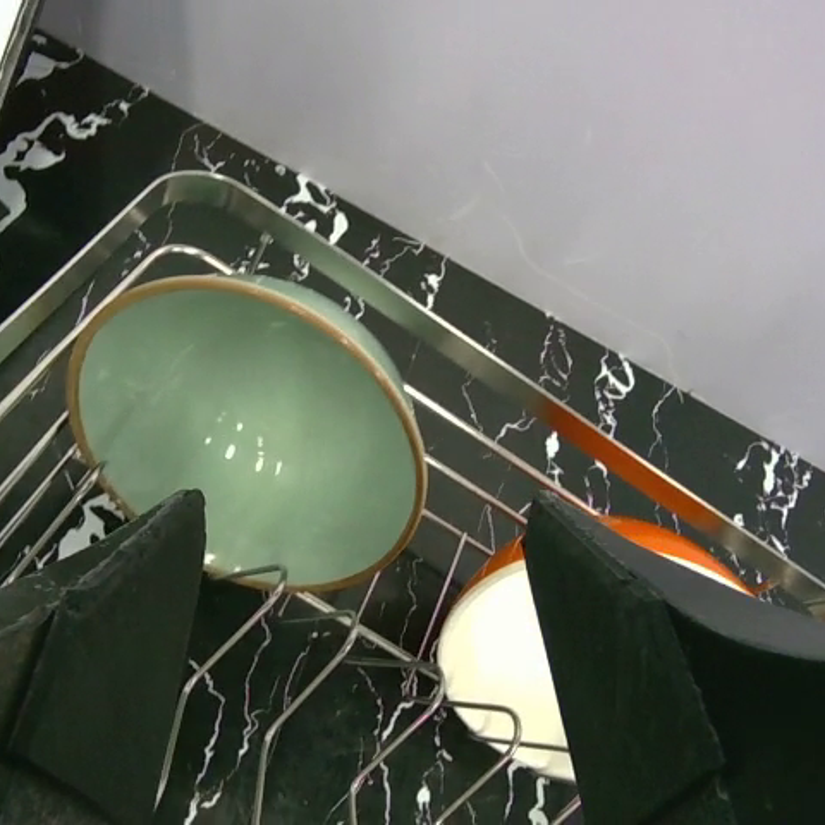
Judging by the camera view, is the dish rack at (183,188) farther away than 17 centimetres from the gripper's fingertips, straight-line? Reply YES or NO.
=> YES.
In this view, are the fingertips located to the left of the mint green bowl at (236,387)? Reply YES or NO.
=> NO.
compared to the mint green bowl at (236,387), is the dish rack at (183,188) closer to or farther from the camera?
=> Farther.
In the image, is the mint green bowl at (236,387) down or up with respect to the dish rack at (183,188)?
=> Down.
